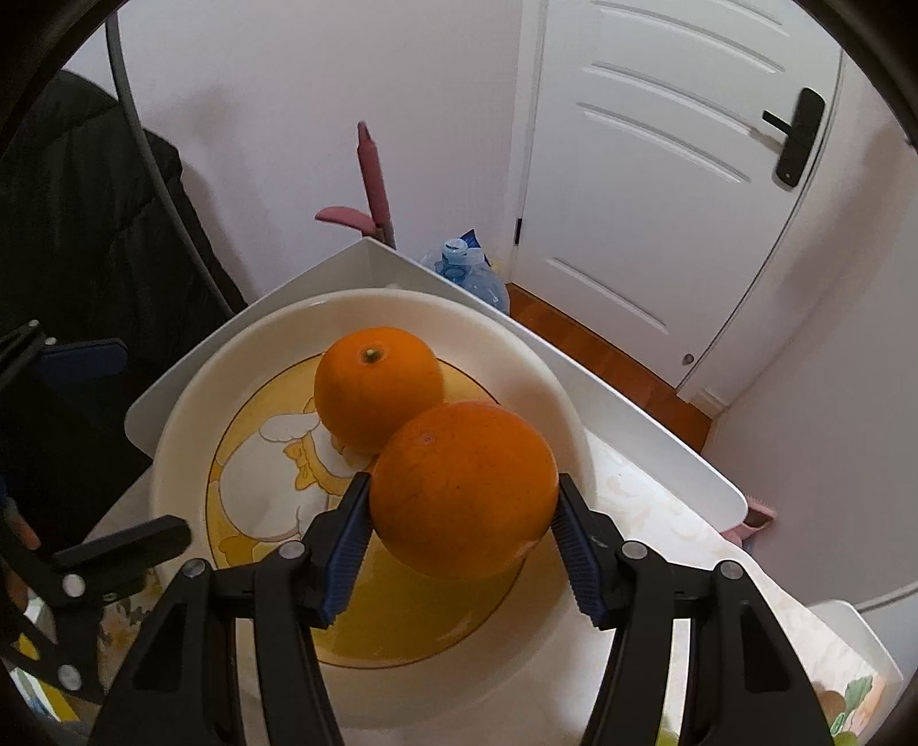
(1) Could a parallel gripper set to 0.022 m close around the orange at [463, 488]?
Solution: no
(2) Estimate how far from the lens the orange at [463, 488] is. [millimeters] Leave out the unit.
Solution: 89
